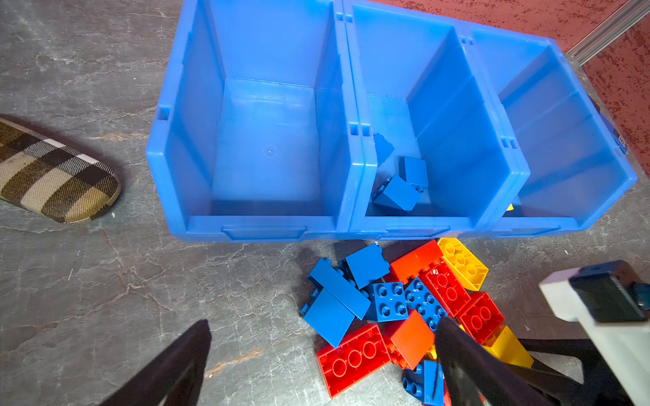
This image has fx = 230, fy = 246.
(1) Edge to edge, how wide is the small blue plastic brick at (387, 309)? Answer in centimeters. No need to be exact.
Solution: Somewhere near 3 centimeters.
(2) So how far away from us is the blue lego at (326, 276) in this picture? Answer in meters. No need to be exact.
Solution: 0.22 meters.
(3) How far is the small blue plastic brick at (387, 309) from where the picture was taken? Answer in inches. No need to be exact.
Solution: It's 8 inches away.
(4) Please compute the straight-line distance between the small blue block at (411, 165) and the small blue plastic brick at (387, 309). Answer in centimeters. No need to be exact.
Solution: ~18 centimeters
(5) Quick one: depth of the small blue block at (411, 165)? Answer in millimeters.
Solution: 308 millimeters, roughly.
